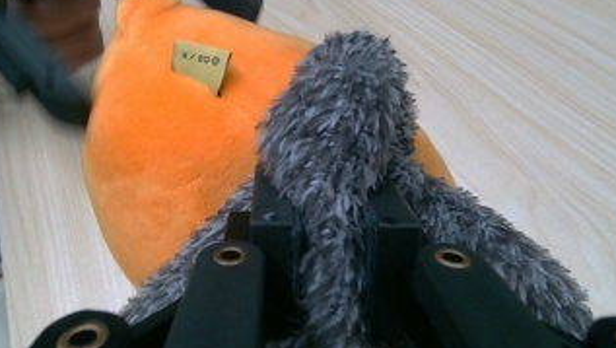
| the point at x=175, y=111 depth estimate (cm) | 13.6 |
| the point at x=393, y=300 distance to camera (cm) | 7.7 |
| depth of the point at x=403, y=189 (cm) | 9.4 |
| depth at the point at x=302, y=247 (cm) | 7.9 |
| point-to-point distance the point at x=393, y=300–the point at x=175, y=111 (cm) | 9.3 |
